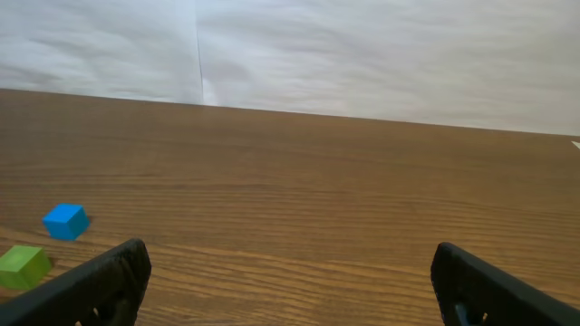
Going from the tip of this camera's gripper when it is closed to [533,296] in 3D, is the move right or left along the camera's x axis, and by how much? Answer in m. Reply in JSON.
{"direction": "right", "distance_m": 0.054}

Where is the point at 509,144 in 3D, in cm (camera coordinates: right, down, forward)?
(42.0, -4.1, 55.9)

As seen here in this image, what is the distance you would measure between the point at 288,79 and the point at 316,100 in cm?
7.2

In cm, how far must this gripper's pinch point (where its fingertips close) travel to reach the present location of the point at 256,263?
21.5

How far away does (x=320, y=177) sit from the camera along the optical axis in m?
0.438

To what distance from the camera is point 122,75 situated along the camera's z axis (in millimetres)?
630

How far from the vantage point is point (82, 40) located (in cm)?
59.7

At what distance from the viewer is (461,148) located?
0.535 meters

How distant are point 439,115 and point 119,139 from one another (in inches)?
24.15

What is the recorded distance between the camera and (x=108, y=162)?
0.443 meters

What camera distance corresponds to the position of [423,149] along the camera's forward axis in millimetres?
525

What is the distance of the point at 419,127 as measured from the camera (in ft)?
1.989

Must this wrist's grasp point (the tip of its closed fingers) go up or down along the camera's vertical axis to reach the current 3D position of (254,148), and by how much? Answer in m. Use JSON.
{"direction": "up", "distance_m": 0.059}

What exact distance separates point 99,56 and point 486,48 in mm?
755

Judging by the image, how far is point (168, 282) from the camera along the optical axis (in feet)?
0.904

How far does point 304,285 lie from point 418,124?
469 millimetres

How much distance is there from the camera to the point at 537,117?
591 millimetres

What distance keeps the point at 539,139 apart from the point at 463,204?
342 mm

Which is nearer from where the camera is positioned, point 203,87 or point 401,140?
point 401,140

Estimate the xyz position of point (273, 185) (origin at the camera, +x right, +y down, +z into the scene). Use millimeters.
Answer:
(-21, 27, 415)

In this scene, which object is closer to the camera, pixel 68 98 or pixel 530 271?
pixel 530 271

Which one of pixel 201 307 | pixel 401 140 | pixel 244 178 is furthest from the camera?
pixel 401 140

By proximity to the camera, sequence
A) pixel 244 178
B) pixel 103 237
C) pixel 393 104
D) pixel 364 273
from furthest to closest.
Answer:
pixel 393 104, pixel 244 178, pixel 103 237, pixel 364 273

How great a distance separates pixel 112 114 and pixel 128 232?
1.150 feet

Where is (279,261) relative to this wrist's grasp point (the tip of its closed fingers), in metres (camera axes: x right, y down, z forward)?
(-0.009, 0.067, 0.205)

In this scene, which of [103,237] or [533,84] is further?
[533,84]

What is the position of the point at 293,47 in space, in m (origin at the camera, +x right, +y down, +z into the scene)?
(0.009, -0.227, 0.567)
